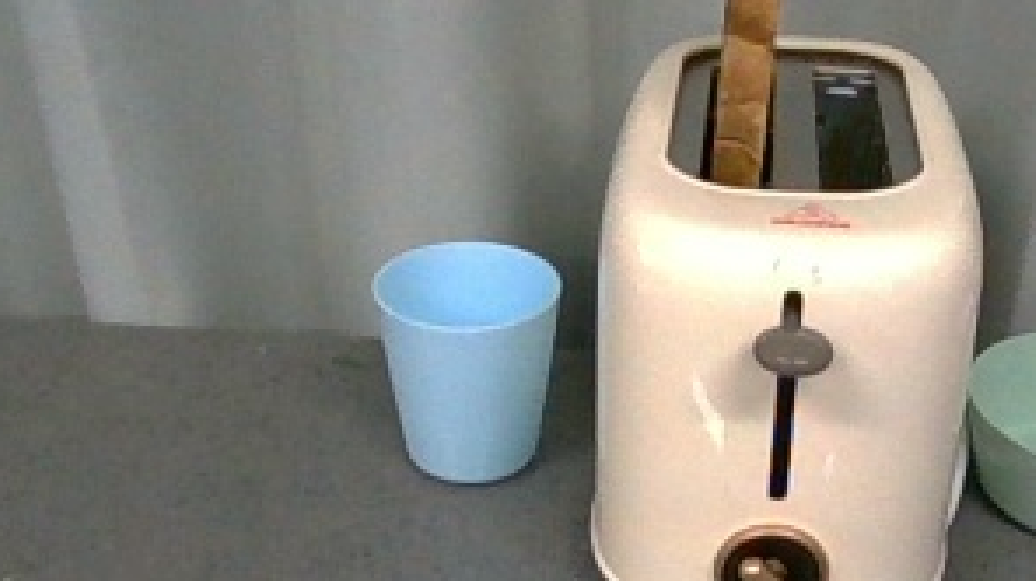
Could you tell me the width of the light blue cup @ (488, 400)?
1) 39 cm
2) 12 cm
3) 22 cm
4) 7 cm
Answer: 4)
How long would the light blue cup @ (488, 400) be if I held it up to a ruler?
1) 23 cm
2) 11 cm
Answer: 2)
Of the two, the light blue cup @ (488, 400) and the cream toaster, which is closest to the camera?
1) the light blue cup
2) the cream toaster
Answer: 2)
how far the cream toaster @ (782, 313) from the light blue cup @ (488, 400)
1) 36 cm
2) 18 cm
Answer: 2)
